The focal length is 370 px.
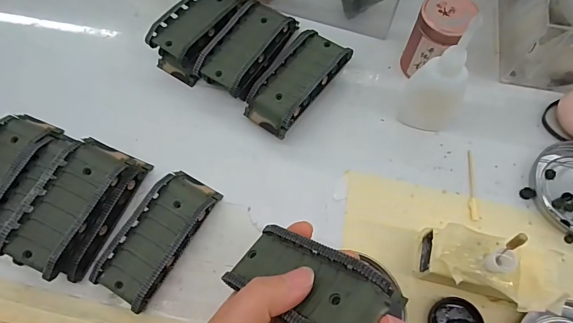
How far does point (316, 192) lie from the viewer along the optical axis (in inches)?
11.41

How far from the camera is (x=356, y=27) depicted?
358 mm

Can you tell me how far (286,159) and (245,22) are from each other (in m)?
0.13

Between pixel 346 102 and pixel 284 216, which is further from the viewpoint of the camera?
pixel 346 102

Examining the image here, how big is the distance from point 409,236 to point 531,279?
0.08 meters

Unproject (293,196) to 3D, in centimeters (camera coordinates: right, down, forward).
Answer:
(0.6, 2.7, 29.0)

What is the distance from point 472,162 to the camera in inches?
11.70

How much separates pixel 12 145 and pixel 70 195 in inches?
3.20

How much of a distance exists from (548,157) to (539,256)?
4.12 inches

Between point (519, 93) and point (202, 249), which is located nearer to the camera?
point (202, 249)

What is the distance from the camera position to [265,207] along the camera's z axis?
0.29 metres

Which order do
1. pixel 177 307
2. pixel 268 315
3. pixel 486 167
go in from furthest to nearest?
pixel 486 167 → pixel 177 307 → pixel 268 315

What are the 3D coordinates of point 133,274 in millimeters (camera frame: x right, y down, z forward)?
(-107, 78, 258)

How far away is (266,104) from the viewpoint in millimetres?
298

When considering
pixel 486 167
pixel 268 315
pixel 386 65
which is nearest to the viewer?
pixel 268 315

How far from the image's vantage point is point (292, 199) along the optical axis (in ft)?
0.95

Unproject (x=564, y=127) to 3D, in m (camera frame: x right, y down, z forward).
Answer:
(0.230, -0.028, 0.299)

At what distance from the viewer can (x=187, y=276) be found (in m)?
0.27

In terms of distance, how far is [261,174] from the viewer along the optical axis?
298mm

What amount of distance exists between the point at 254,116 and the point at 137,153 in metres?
0.10

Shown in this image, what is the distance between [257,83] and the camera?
0.30 m

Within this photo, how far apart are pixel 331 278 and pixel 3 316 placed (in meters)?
0.23

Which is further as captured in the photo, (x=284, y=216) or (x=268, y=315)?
(x=284, y=216)
